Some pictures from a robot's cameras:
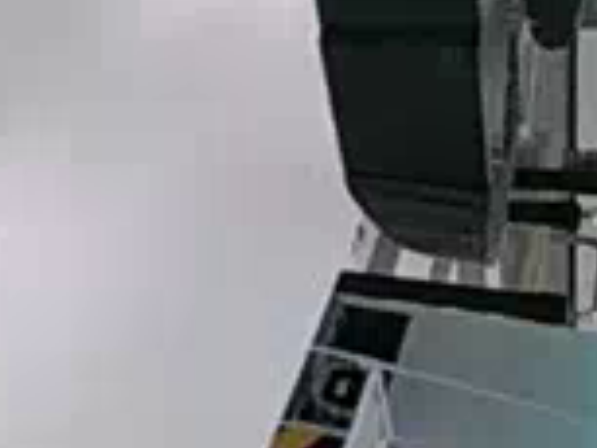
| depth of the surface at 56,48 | 344 mm |
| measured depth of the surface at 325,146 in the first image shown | 662 mm |
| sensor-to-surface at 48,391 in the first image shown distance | 358 mm |
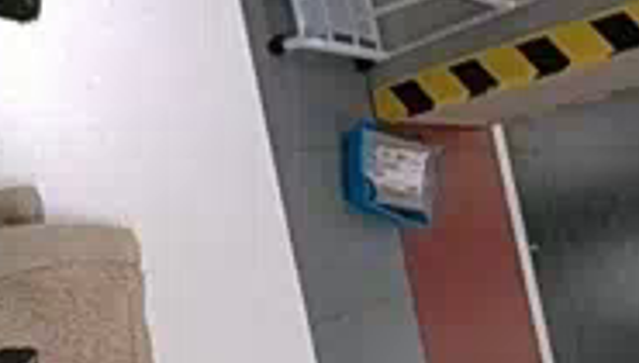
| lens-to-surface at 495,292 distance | 2552 mm |
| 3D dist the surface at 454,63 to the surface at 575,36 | 313 mm |
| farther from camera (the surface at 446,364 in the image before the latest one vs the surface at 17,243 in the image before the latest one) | The surface at 446,364 in the image before the latest one |
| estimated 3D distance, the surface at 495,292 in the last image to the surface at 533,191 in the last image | 674 mm |
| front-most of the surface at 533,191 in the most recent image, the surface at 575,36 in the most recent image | The surface at 575,36 in the most recent image |
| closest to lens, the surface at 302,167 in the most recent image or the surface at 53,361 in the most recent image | The surface at 53,361 in the most recent image |
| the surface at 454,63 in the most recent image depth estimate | 1955 mm |
